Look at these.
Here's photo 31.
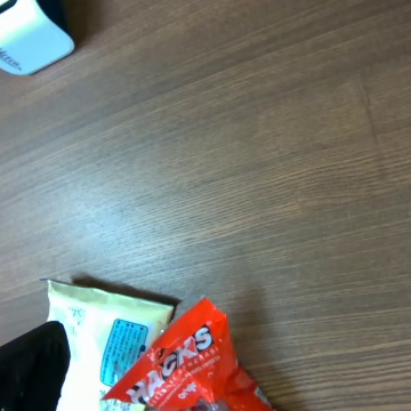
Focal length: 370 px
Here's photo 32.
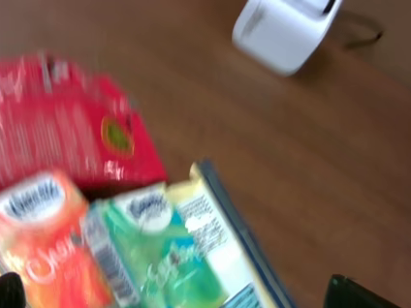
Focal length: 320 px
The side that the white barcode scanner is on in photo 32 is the right.
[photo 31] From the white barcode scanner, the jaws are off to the right as seen in the photo.
